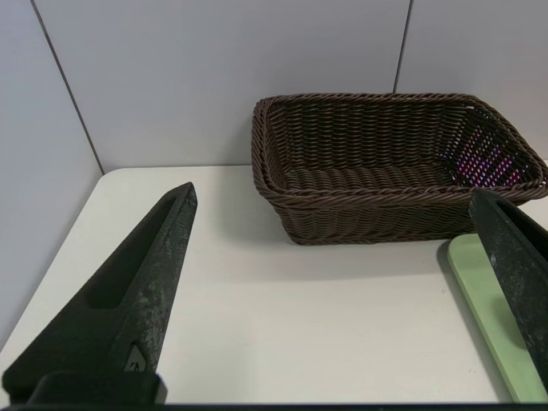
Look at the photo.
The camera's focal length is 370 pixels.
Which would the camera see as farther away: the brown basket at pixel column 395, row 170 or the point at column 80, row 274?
the brown basket at pixel column 395, row 170
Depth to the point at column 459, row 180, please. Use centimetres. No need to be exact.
around 47 centimetres
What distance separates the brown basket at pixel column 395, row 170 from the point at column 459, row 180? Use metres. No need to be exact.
around 0.08 metres
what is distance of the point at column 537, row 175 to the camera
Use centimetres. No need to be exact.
around 34 centimetres
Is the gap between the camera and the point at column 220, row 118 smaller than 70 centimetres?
yes
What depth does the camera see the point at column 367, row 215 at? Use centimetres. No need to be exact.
around 36 centimetres
